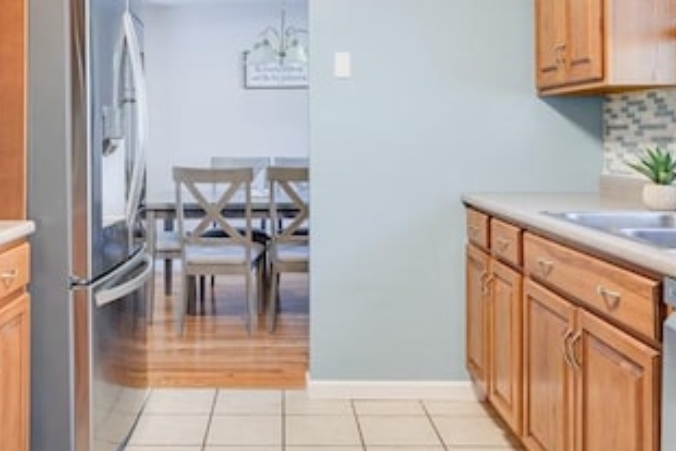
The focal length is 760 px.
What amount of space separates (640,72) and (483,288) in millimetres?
974

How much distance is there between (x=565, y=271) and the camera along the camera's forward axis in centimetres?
217

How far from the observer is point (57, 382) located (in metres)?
2.31

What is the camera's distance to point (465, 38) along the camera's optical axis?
3.27 m

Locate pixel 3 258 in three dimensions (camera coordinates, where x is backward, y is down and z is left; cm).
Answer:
(-203, 9, 93)

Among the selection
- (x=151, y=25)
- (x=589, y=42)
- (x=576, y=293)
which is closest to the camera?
(x=576, y=293)

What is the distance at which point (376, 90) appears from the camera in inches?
129

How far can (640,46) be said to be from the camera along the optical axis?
8.68ft

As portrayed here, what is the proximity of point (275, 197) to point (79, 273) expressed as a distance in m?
2.21

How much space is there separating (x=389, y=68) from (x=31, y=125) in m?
1.59

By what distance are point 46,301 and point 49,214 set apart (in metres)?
0.27

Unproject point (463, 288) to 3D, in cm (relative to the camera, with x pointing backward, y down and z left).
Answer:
(-334, 26, -53)

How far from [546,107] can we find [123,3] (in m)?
1.83

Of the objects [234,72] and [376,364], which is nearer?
[376,364]

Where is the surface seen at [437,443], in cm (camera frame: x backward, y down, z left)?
(-288, 79, -35)

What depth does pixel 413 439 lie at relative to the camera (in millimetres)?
2917

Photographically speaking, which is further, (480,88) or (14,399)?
(480,88)

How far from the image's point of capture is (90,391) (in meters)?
2.36

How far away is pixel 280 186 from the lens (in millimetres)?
4458

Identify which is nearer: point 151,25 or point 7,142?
point 7,142

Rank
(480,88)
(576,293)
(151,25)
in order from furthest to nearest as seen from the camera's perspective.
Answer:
(151,25) → (480,88) → (576,293)

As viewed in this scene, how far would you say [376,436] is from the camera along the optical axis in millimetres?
2928

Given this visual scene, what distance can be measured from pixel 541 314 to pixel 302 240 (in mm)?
2223
